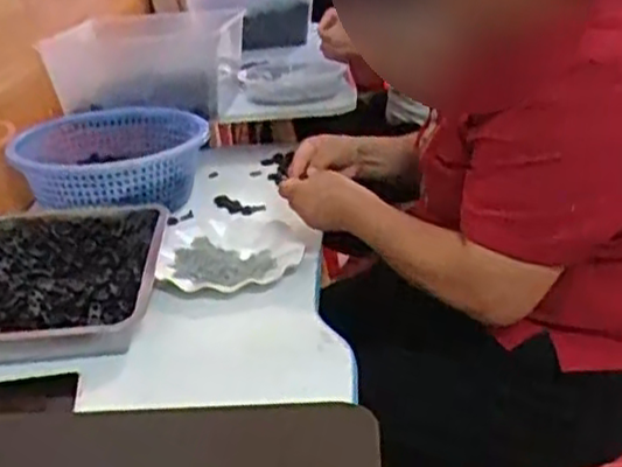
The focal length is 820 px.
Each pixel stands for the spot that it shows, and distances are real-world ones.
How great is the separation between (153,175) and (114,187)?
0.183ft

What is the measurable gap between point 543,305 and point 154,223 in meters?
0.511

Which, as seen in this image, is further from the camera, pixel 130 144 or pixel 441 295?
pixel 130 144

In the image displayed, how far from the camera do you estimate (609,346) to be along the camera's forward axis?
2.837ft

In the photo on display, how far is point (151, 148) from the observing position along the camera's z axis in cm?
135.3

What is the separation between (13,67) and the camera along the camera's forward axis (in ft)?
4.188

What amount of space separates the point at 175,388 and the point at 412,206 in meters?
0.358

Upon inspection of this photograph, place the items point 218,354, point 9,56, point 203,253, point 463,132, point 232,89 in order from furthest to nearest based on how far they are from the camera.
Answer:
point 232,89
point 9,56
point 203,253
point 218,354
point 463,132

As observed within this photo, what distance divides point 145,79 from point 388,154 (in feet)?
1.942

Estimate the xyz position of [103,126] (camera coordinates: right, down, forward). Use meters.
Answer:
(-0.344, -0.177, 1.354)

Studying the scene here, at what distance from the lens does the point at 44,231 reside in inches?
41.89

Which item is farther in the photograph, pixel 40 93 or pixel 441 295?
pixel 40 93

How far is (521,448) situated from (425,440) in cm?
11.3

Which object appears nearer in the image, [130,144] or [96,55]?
[130,144]

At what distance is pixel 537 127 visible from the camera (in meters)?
0.814

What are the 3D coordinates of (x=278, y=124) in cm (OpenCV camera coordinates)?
(-5.9, -19.6, 146.2)

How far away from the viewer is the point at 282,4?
1.962 metres

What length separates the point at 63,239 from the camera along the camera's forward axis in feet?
3.430

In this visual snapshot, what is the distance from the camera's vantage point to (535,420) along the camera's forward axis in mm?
936

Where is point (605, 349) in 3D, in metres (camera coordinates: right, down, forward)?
(0.314, 0.124, 0.867)

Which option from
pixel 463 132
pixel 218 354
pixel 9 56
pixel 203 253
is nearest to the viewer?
pixel 463 132

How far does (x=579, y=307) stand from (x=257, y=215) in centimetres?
45.8

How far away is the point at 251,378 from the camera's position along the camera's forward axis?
0.900m
